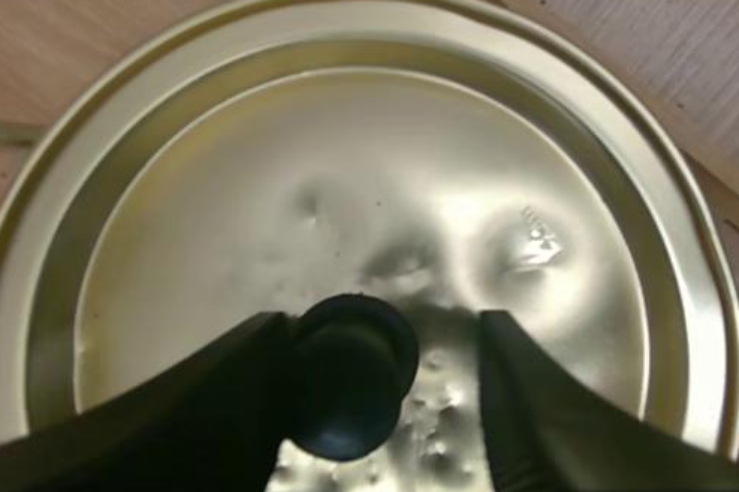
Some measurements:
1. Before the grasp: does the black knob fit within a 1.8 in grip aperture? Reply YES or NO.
YES.
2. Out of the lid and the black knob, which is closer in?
The black knob.
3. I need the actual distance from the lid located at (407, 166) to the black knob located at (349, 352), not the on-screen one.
~1.7 in.
